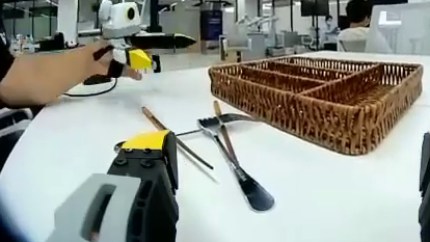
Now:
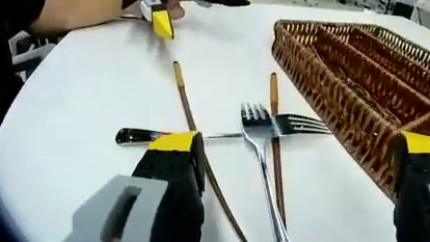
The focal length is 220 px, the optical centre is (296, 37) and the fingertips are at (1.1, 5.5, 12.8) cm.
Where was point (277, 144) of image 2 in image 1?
[225, 129]
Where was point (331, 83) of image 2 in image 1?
[252, 87]
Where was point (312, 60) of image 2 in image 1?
[239, 81]
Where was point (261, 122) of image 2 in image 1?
[211, 121]
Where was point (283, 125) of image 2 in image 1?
[226, 120]
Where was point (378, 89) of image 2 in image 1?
[291, 89]
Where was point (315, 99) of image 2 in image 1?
[246, 106]
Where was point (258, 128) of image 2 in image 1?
[210, 125]
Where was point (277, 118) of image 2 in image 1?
[222, 118]
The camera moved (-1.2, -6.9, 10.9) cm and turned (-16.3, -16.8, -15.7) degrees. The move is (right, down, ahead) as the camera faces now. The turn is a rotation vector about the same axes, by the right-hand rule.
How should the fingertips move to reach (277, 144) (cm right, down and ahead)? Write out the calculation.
Same point in image 1: (225, 129)
Lens distortion: large, but it mostly cancels out here
Corrected for the turn = (225, 129) rotated by (16.3, 16.8, 15.7) degrees = (282, 48)
Shift in y = 48 − 144 = -96 px
Pixels from centre = 48 − 37 = 11 px
Depth = (focal length × move down − pixels from centre × move ahead) / shift = (220 × (-6.9) − 11 × 10.9) / (-96) = (-1518 − 119.9) / (-96) = -1637.9 / (-96) = 17.1 cm
Right of the camera ≈ -1.6 cm
Down from the camera ≈ 9.1 cm
From the fingertips = (right, down, depth) − fingertips = (-1.6, 9.1, 17.1) − (1.1, 5.5, 12.8) = (-2.7, 3.6, 4.3) cm
Between the fingers? no
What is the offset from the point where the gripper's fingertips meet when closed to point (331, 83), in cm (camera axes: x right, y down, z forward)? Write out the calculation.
Same point in image 1: (252, 87)
Lens distortion: small
Corrected for the turn = (252, 87) rotated by (16.3, 16.8, 15.7) degrees = (314, 19)
Shift in y = 19 − 83 = -64 px
Pixels from centre = 19 − 37 = -18 px
Depth = (focal length × move down − pixels from centre × move ahead) / shift = (220 × (-6.9) − (-18) × 10.9) / (-64) = (-1518 − (-196.2)) / (-64) = -1321.8 / (-64) = 20.7 cm
Right of the camera ≈ 3.4 cm
Down from the camera ≈ 4.4 cm
From the fingertips = (right, down, depth) − fingertips = (3.4, 4.4, 20.7) − (1.1, 5.5, 12.8) = (2.3, -1.1, 7.9) cm
Between the fingers? no
